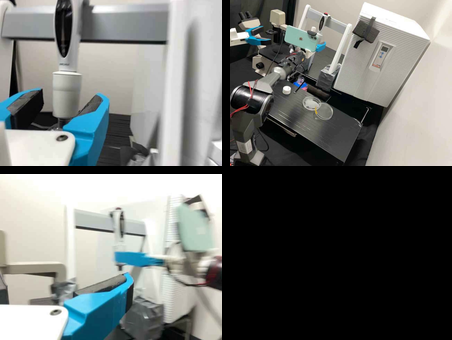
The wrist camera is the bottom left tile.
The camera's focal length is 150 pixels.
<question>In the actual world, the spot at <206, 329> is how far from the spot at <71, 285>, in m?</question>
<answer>They're about 0.703 metres apart.</answer>
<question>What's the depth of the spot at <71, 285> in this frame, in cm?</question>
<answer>Looks like 34.8 centimetres.</answer>
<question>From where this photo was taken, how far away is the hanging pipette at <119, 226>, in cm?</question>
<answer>43.1 centimetres from the camera.</answer>
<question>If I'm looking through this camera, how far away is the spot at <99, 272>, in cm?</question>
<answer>Its depth is about 74.1 centimetres.</answer>
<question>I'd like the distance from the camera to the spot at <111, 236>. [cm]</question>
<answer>Looks like 67.8 centimetres.</answer>
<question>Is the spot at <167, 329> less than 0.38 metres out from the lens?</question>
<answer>nope</answer>
